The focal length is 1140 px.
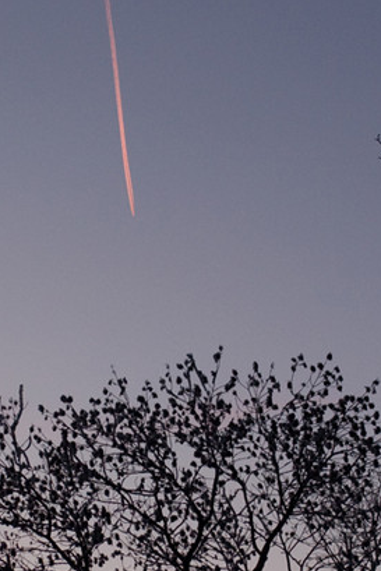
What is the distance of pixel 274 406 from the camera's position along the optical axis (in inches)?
648

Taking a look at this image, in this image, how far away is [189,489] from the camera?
52.9ft

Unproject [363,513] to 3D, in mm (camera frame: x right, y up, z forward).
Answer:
(2474, -3267, 16274)

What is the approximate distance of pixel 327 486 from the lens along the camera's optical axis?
53.0 ft

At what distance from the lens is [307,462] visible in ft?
52.9

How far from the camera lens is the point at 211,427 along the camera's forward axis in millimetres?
16388

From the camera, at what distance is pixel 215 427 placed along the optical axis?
1639 cm

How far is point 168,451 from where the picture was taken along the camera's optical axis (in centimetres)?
1639

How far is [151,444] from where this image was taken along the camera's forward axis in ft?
53.7

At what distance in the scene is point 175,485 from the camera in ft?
52.9
